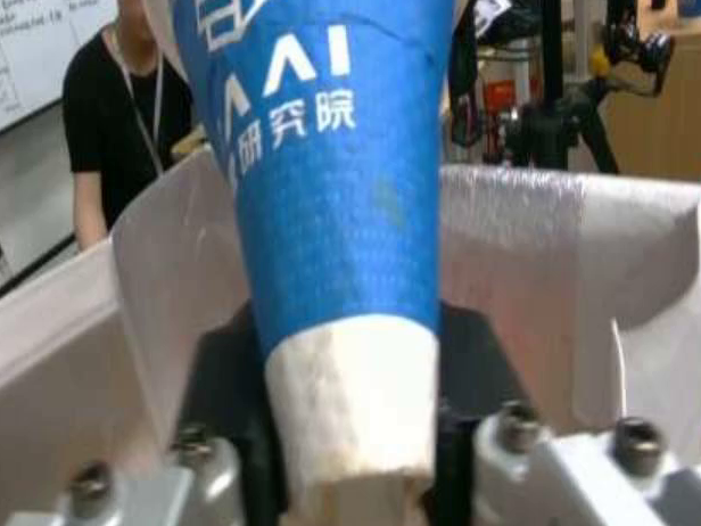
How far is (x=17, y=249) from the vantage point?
2.496m

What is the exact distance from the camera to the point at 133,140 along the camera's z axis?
65.97 inches

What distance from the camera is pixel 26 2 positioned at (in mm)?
2232

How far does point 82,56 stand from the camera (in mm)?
1624

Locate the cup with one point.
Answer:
[312, 147]

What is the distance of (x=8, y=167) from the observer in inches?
95.49

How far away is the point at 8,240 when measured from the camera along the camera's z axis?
2459 millimetres

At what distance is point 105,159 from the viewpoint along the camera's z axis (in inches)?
64.60

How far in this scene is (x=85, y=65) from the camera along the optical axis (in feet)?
5.291
